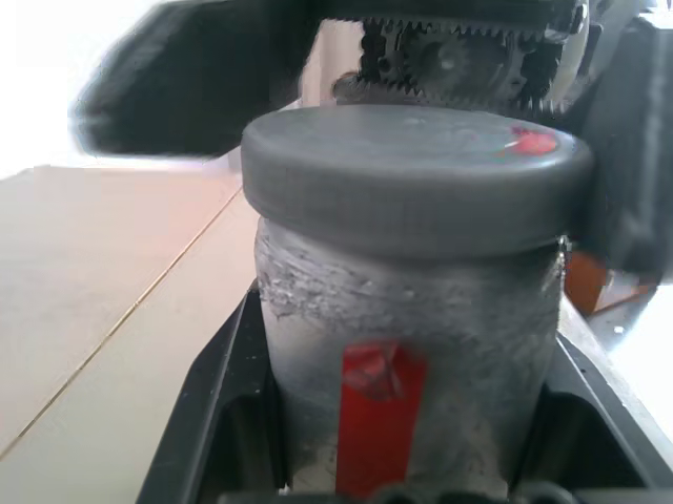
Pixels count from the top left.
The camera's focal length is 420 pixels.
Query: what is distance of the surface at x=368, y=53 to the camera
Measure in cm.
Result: I'd estimate 9.9 cm.
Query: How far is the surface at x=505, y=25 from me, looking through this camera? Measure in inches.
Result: Estimated at 3.3 in.
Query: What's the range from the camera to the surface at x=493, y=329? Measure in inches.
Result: It's roughly 2.2 in from the lens.
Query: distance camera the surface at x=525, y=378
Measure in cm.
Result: It's roughly 5.9 cm from the lens.
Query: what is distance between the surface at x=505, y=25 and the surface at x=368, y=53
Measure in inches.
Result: roughly 1.2 in
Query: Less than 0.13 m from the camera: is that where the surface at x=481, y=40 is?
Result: Yep
